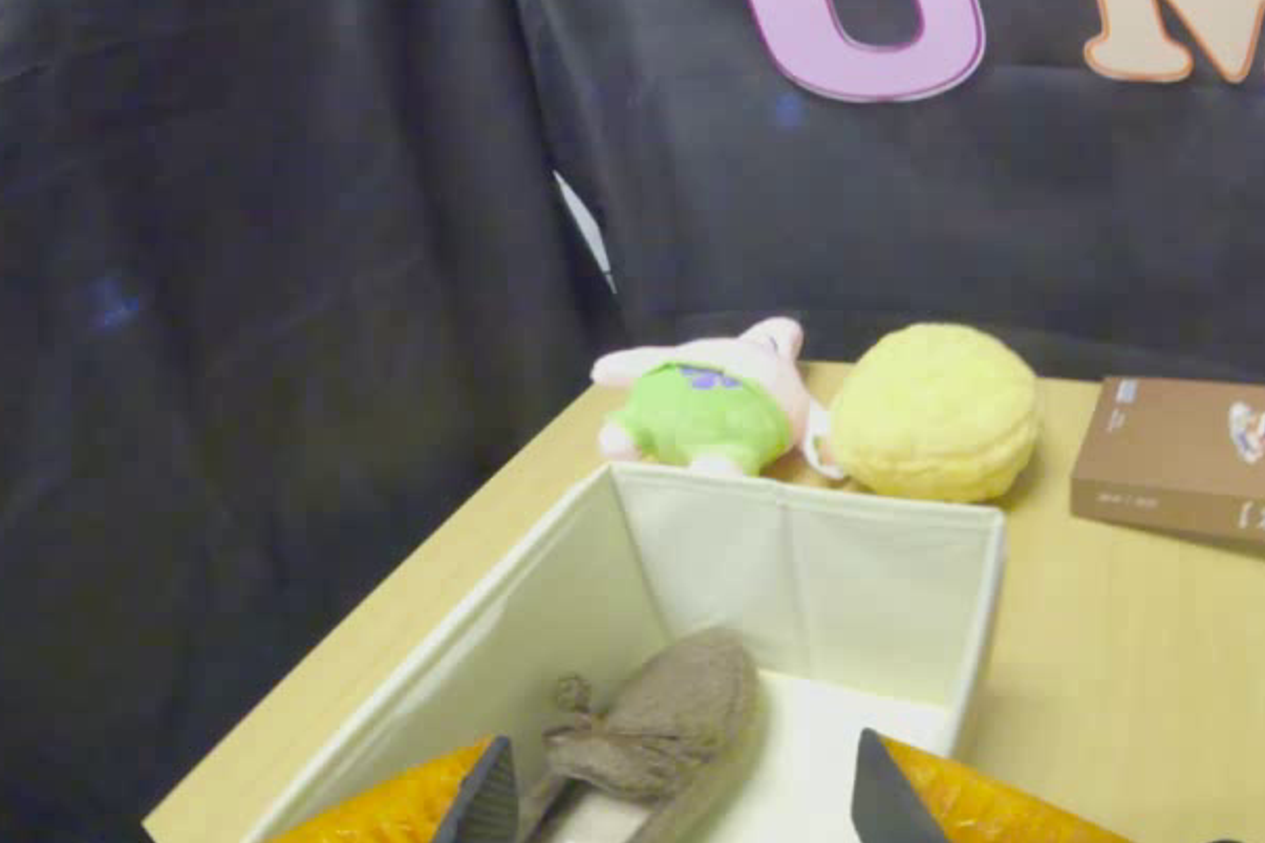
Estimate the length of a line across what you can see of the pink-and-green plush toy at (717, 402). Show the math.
Real span: about 17.5 cm
Opposite edges: (607, 419), (804, 389)
Span in the image = sqrt((804 - 607)^2 + (419 - 389)^2) = 199 px
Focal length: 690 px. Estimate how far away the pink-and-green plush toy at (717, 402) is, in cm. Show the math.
Distance from the camera = focal length * real span / span in the image = 690 * 17.5 / 199 = 60.7 cm
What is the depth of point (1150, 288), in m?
0.655
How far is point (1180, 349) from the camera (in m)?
0.679
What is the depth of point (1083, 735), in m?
0.334
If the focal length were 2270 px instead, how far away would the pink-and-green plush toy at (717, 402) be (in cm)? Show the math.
Distance from the camera = focal length * real span / span in the image = 2270 * 17.5 / 199 = 199.6 cm
